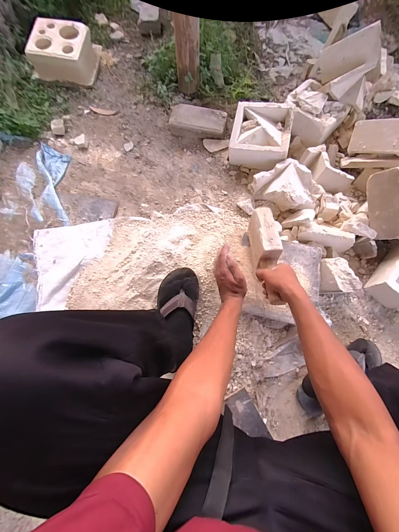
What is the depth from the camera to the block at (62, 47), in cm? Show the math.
Edge pixels: (25, 54), (99, 54)
True size across the view ~ 32.0 cm
Apparent size = 99 - 25 = 74 px
Focal length ~ 230 px
Depth = focal length * true size / apparent size = 230 * 32.0 / 74 = 99.5 cm
